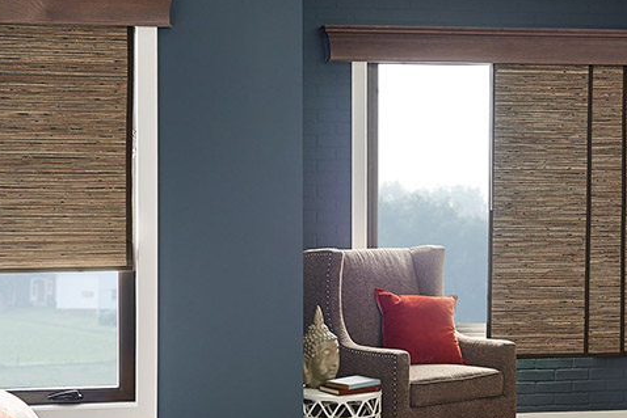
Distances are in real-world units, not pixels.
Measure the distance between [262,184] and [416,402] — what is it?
1342 millimetres

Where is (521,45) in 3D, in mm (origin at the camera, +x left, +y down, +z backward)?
(-1127, -891, -6295)

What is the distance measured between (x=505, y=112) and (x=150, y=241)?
8.06ft

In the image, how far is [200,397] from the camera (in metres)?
4.68

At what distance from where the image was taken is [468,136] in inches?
254

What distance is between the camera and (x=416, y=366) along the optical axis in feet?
18.6

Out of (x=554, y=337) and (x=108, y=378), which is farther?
(x=554, y=337)

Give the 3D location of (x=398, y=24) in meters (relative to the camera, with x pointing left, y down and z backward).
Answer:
(-0.46, -0.99, -6.30)

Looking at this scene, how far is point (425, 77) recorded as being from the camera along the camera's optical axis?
642cm

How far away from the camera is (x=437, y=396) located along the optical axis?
5.36 metres

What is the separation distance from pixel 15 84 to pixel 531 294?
10.1 feet

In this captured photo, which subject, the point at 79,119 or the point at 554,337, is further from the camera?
the point at 554,337

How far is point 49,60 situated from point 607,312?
3.41m

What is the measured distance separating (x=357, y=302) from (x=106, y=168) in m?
1.72

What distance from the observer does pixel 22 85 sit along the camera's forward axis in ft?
15.1

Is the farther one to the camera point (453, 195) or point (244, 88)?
point (453, 195)

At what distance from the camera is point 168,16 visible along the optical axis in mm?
4615

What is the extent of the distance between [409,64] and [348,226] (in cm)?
95

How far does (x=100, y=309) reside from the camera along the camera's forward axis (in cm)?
476

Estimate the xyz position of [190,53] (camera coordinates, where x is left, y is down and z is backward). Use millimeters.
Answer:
(477, -612, -4667)

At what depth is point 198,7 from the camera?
467cm
